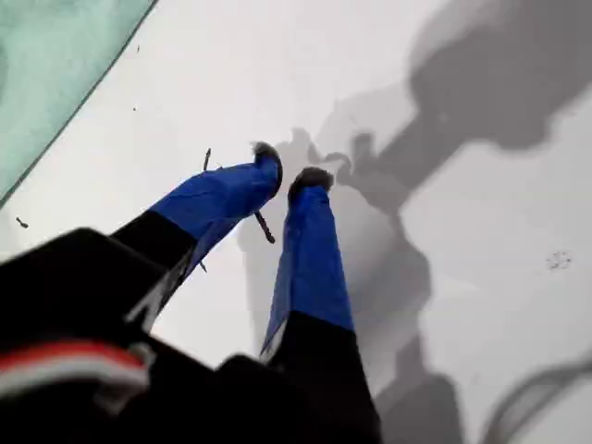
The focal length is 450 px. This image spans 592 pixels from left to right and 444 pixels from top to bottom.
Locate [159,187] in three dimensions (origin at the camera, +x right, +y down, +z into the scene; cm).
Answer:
(-6.7, -1.7, 22.7)

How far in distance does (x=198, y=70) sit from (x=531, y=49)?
13.4 cm

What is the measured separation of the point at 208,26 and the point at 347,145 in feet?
0.280

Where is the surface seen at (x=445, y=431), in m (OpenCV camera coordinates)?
(0.060, 0.083, 0.180)

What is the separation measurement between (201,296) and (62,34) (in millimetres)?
161

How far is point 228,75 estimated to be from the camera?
0.652ft

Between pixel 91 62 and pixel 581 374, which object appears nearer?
pixel 581 374

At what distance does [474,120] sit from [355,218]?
56 millimetres

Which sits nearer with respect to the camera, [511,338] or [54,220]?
[511,338]

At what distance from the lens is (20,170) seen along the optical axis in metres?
0.286

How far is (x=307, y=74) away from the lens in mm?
182

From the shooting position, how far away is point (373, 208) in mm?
178

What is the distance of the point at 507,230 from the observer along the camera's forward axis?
0.522ft

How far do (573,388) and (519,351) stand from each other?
0.020m

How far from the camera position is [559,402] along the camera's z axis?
160mm

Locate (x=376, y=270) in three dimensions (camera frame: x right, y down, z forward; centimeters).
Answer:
(3.3, 1.9, 18.2)

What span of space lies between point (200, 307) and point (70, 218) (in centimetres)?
9.7

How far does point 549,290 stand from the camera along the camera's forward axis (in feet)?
0.512

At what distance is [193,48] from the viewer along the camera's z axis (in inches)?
8.15

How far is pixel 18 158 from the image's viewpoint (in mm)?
281

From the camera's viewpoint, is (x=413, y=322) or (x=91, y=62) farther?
(x=91, y=62)
